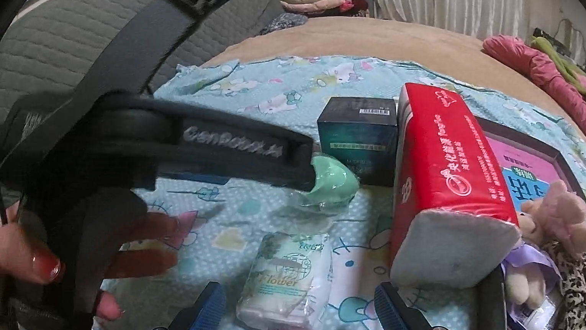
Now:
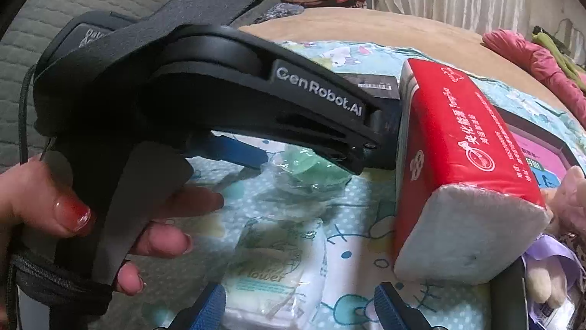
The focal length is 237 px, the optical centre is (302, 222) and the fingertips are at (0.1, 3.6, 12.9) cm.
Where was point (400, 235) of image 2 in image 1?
[394, 248]
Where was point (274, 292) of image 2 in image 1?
[289, 294]
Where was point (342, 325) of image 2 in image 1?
[346, 322]
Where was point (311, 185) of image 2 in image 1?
[319, 203]
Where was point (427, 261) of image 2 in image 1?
[417, 269]
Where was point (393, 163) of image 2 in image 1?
[392, 181]
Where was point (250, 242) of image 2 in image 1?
[268, 254]
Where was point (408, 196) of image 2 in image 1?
[399, 214]
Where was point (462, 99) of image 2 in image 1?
[450, 126]
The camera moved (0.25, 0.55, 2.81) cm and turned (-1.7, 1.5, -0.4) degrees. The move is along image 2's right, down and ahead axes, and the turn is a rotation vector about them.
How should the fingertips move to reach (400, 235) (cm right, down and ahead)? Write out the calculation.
Match in image 1: (394, 248)
Lens distortion: small
Corrected for the turn = (394, 248) rotated by (1.7, -1.5, 0.4) degrees = (387, 241)
Disparity in x = 387 − 400 = -13 px
Pixels from centre = 387 − 302 = 85 px
Depth = (focal length × move right − pixels from centre × move ahead) ÷ disparity = (237 × 0.25 − 85 × 2.81) ÷ (-13) = (59.25 − 238.85) ÷ (-13) = -179.6 ÷ (-13) = 13.8 cm
Right of the camera ≈ 6.1 cm
Down from the camera ≈ 0.9 cm
From the fingertips = (right, down, depth) − fingertips = (6.1, 0.9, 13.8) − (0.1, 3.6, 12.9) = (6.0, -2.7, 0.9) cm
If I closed now, would that point be between the fingertips? no
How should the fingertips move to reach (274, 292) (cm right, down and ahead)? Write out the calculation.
Match in image 1: (289, 294)
Lens distortion: small
Corrected for the turn = (289, 294) rotated by (1.7, -1.5, 0.4) degrees = (282, 286)
Disparity in x = 282 − 274 = 8 px, too small to triangulate
Estimated depth ≈ 12.1 cm
Right of the camera = (x − centre x) × depth ÷ focal length = (274 − 302) × 12.1 ÷ 237 = -1.4 cm
Down from the camera = (y − centre y) × depth ÷ focal length = (292 − 222) × 12.1 ÷ 237 = 3.6 cm
From the fingertips = (right, down, depth) − fingertips = (-1.4, 3.6, 12.1) − (0.1, 3.6, 12.9) = (-1.5, 0.0, -0.8) cm
If I closed now, would that point be between the fingertips? yes
